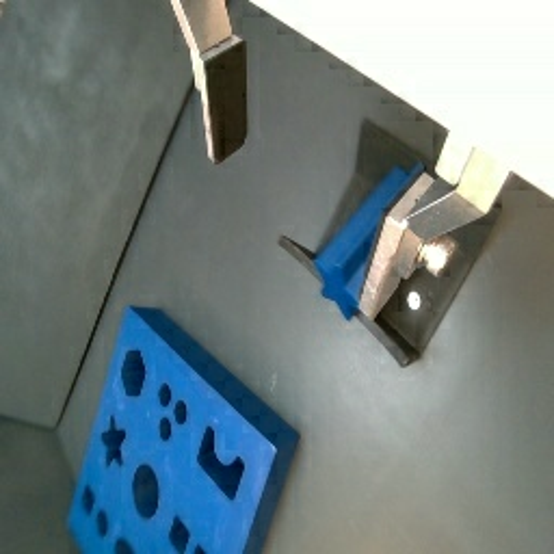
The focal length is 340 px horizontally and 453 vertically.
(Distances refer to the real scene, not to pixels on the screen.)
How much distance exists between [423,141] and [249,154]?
18.7cm

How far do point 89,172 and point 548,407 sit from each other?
51.8 cm

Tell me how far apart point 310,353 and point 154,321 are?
19.3 centimetres

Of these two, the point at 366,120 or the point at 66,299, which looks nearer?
the point at 366,120

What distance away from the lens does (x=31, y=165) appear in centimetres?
43.2

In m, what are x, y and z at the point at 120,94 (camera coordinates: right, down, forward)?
(-0.192, -0.178, 0.430)

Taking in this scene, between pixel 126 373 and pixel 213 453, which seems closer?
pixel 213 453

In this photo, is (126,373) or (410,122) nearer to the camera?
(410,122)

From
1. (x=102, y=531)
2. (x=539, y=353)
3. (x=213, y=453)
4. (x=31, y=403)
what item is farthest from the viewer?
(x=31, y=403)

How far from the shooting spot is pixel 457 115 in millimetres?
69

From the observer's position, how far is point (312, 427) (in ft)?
1.08

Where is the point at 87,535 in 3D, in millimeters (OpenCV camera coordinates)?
(-222, 233, 407)

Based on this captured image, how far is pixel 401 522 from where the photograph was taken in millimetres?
283

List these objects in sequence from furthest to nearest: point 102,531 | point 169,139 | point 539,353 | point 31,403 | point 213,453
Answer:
point 31,403 → point 169,139 → point 102,531 → point 213,453 → point 539,353

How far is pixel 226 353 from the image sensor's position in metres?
0.39

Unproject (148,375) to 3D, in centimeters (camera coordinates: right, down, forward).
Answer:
(-13.7, 8.1, 37.7)

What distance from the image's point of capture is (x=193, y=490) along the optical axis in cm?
33.2

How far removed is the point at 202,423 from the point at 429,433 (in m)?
0.21

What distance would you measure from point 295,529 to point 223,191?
11.27 inches

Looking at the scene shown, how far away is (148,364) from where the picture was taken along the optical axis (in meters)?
0.38

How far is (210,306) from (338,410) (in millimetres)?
175

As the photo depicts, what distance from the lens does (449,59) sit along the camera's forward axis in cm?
6.6

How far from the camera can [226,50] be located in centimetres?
13.7
